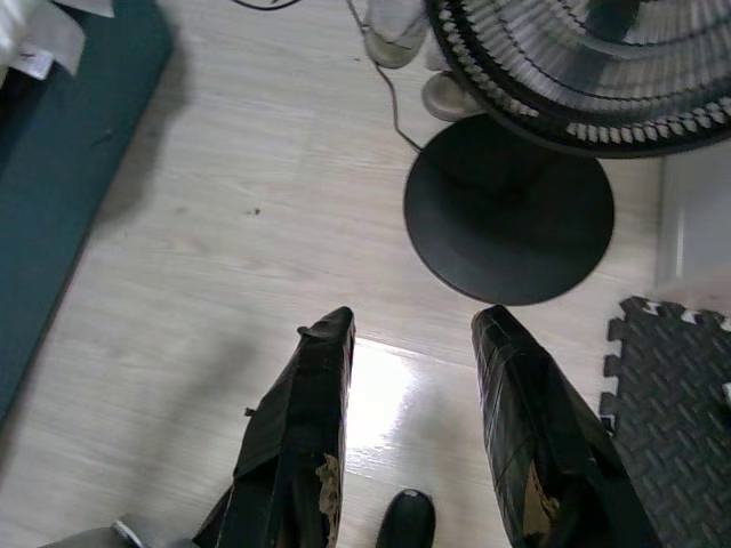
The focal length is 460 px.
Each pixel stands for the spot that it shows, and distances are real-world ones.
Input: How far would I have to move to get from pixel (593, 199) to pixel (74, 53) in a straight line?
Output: 73.5 centimeters
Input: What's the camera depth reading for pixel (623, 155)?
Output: 37.7 centimeters
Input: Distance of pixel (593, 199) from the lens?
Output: 70.8 centimeters
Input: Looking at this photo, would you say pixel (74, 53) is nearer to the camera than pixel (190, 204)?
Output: Yep
